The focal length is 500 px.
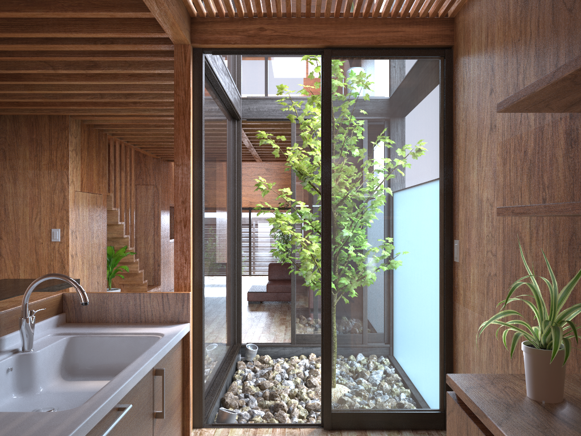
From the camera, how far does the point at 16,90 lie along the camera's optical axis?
405 cm

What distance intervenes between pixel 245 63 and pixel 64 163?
2.08m

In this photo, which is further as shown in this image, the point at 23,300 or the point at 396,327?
the point at 396,327

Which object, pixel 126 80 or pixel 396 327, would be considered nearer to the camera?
pixel 396 327

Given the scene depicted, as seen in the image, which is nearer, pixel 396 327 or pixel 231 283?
pixel 396 327

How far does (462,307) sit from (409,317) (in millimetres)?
331

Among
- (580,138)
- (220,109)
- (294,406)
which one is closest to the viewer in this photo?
(580,138)

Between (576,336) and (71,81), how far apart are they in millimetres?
3720

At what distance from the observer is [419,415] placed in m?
3.01

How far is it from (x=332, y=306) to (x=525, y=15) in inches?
71.2

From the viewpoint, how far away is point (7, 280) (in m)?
4.55

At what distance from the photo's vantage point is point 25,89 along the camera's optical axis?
4046mm

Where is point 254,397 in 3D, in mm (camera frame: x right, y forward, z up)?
(-345, 3927, -1379)

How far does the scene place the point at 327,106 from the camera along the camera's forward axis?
9.83 ft

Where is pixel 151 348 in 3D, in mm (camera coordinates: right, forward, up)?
(-516, 1767, -447)

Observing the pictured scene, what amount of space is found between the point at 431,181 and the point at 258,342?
2884 millimetres

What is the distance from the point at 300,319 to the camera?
5.09 m

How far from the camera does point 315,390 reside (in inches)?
159

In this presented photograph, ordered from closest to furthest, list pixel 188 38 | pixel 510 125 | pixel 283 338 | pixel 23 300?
pixel 23 300 → pixel 510 125 → pixel 188 38 → pixel 283 338

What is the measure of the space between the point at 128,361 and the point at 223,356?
2.45m

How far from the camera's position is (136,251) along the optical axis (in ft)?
27.6

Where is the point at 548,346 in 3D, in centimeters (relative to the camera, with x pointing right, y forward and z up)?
(67, 134, -33)

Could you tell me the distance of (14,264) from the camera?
5.05m
